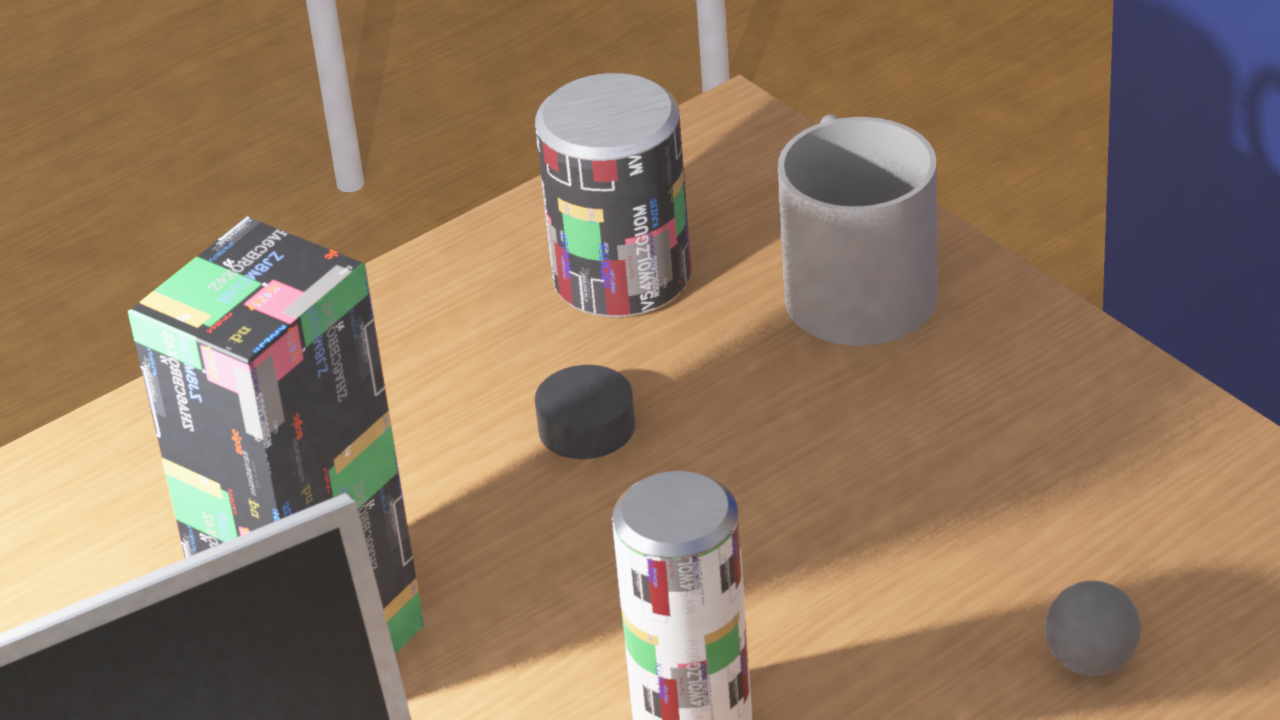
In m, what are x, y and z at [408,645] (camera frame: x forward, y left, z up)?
(1.410, 0.108, -0.133)

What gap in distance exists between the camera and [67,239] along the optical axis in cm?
303.0

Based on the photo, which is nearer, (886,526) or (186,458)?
(186,458)

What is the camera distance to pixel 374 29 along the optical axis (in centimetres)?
328.7

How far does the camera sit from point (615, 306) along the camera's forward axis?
157.6 centimetres

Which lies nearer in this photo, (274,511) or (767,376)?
(274,511)

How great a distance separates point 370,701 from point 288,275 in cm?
18.8

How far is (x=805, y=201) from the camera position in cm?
151.0

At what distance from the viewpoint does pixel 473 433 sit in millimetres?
1523

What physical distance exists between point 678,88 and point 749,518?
1.737m

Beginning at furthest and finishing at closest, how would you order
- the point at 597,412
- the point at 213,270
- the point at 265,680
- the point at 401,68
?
the point at 401,68, the point at 597,412, the point at 213,270, the point at 265,680

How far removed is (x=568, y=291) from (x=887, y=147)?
0.183m

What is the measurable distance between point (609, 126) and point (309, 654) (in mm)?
424

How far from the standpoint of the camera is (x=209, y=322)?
4.120 ft

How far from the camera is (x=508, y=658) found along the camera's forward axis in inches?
55.05

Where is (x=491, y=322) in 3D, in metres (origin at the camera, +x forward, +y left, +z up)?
(1.591, 0.078, 0.020)

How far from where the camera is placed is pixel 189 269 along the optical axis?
1.285 m

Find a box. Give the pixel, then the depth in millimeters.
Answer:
(275, 399), 1259 millimeters
